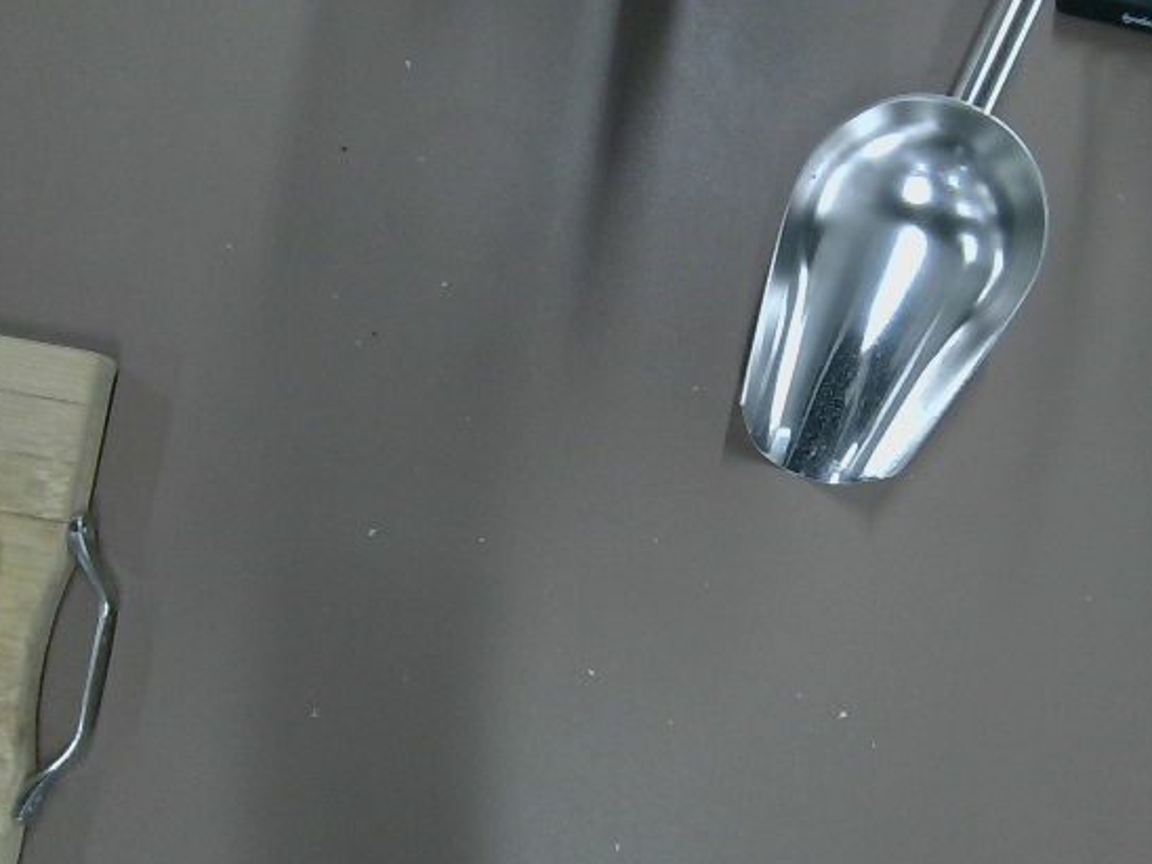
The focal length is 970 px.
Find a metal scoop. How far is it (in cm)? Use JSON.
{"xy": [894, 312], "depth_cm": 37.9}
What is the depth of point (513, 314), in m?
0.394
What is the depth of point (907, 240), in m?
0.379
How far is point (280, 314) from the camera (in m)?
0.388
